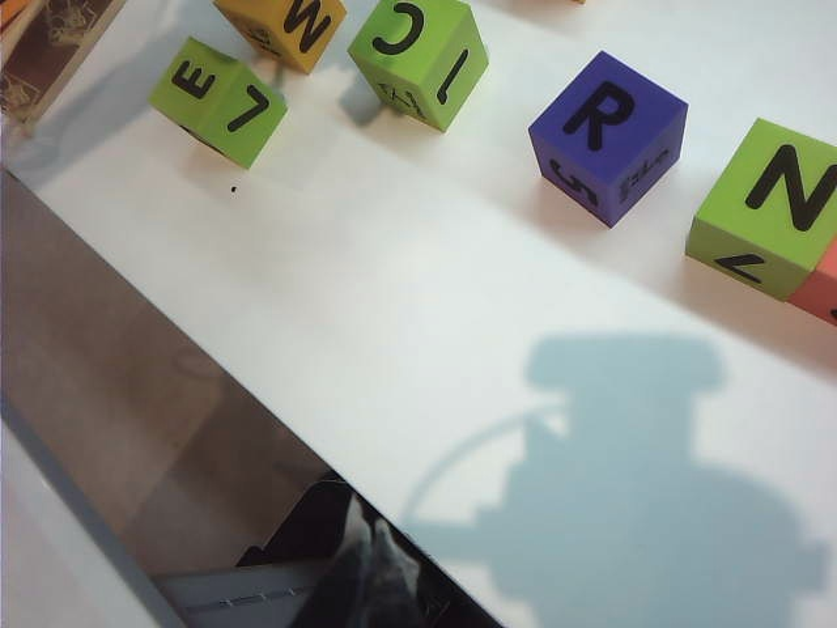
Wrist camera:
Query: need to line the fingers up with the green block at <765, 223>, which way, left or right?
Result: right
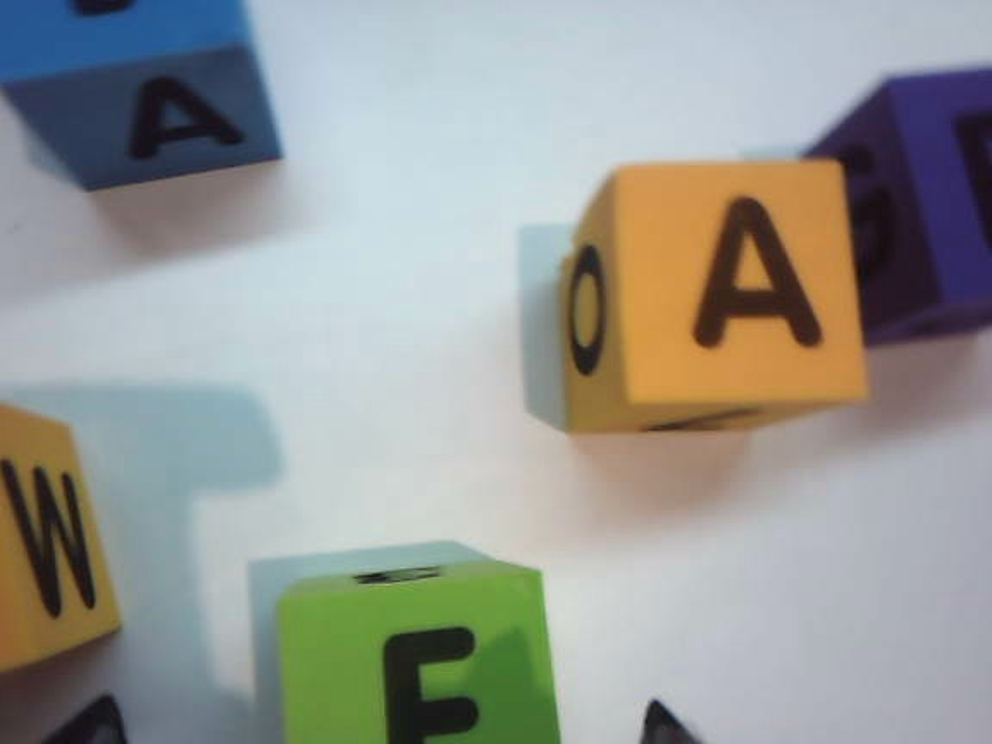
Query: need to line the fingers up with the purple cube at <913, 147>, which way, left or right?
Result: right
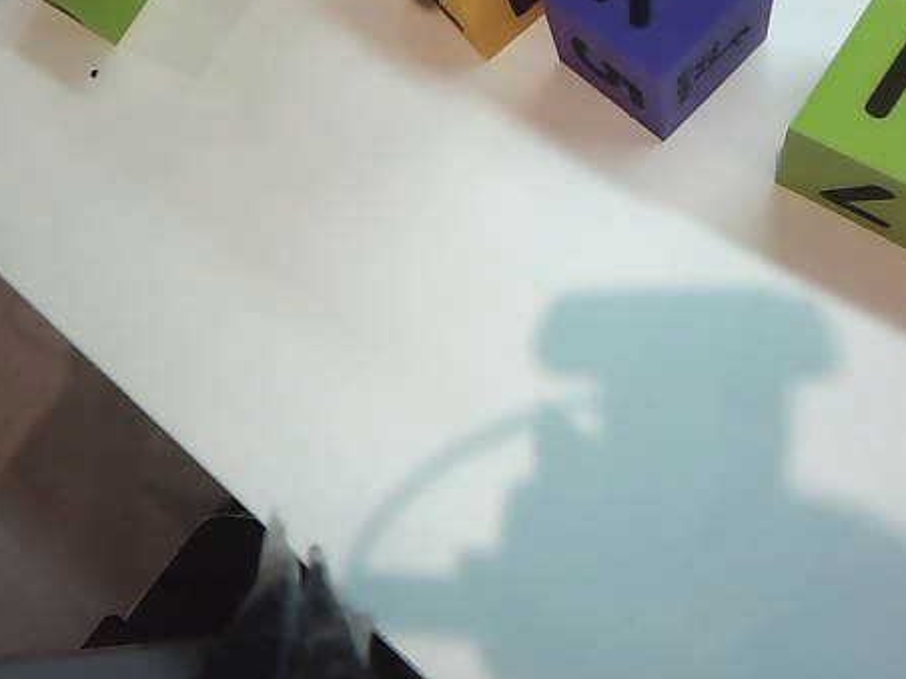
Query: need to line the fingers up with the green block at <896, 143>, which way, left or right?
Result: right
